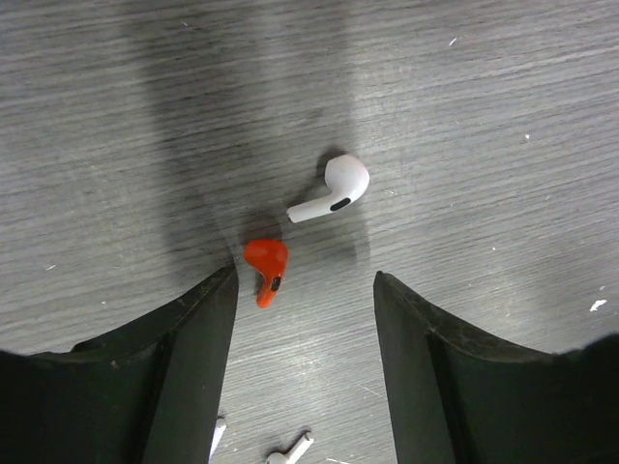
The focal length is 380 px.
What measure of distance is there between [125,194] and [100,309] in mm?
49

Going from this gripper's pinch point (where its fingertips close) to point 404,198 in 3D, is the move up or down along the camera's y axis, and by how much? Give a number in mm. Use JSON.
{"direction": "up", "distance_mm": 31}

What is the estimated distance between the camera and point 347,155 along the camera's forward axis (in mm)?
138

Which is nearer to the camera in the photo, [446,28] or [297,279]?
[446,28]

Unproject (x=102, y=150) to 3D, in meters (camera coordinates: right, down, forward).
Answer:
(-0.065, -0.026, 0.118)

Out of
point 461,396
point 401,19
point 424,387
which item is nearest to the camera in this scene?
point 461,396

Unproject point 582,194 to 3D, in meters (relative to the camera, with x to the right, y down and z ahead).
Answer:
(0.128, -0.018, 0.176)

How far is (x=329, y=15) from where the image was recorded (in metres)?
0.116

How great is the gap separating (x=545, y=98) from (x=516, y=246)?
69 mm

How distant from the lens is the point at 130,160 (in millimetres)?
121

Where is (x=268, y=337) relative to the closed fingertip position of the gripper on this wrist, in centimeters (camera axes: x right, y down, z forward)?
(-1.6, 3.0, 2.1)

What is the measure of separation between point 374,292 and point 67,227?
0.111m

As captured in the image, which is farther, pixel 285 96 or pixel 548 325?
pixel 548 325

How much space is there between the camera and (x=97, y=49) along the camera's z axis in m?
0.106

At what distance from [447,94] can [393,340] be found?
89 millimetres

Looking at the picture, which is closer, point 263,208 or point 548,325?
point 263,208

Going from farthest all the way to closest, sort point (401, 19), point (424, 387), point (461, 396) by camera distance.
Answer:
point (401, 19) → point (424, 387) → point (461, 396)

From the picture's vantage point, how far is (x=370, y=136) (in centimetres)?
13.7

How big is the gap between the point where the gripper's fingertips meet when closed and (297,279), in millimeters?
10

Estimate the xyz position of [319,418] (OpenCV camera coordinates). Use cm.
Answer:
(0.6, 10.0, 20.5)

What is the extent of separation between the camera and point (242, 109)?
0.123 metres

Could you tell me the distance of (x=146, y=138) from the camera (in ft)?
0.392

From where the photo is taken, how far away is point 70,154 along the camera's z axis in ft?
0.382

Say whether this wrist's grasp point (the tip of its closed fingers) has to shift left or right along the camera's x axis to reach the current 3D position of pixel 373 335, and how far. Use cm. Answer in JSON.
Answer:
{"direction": "right", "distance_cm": 3.4}

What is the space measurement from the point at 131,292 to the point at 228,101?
0.263 ft

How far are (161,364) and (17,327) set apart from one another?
10.4cm

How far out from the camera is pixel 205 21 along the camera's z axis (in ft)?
0.357
